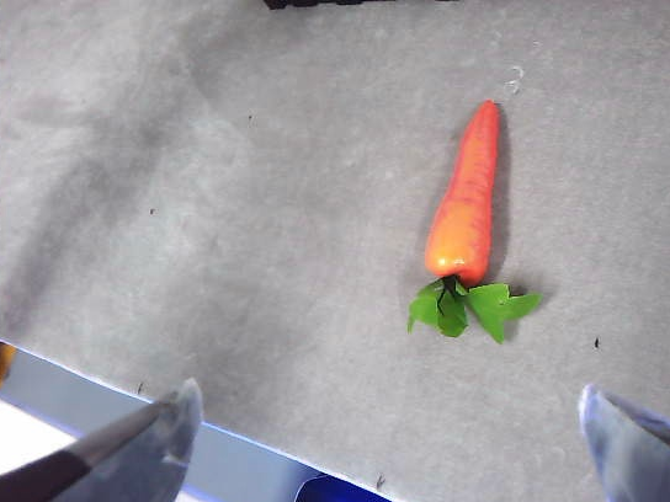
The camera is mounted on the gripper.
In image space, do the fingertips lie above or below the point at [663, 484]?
The fingertips appear above the point at [663, 484] in the picture.
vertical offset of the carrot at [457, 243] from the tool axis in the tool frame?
Move the gripper 0.024 metres down.
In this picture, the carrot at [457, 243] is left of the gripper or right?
I'd say right.
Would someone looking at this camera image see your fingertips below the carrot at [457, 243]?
Yes.
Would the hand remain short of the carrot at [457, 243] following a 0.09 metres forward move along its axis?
Yes
